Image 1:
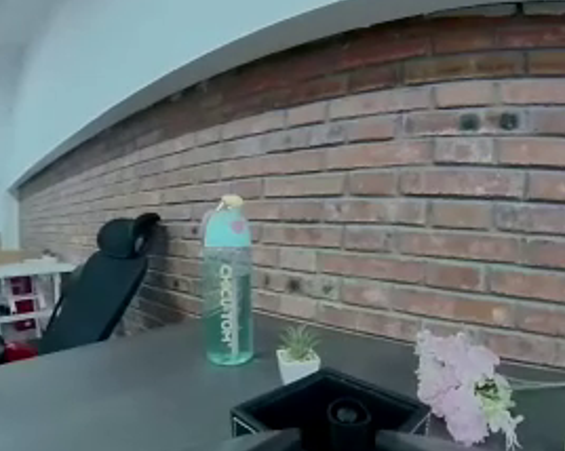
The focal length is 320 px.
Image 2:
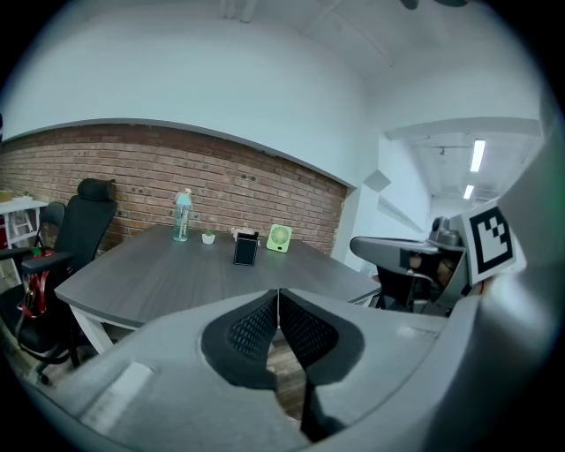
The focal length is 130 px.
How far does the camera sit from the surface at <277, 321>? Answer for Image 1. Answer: Roughly 77.3 cm.
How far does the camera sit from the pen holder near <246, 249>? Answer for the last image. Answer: Roughly 54.3 cm.
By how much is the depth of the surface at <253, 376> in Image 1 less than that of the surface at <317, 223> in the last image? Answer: 89.9 cm.
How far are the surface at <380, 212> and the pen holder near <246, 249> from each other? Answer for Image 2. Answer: Roughly 204.7 cm.
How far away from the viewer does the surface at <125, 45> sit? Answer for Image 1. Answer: Roughly 118.4 cm.
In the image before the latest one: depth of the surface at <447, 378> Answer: Roughly 30.4 cm.
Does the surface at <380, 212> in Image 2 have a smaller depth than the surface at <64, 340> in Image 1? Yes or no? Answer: No.
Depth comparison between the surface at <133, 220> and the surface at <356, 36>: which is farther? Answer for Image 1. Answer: The surface at <133, 220>.
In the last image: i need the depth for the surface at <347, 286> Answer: Roughly 53.2 cm.
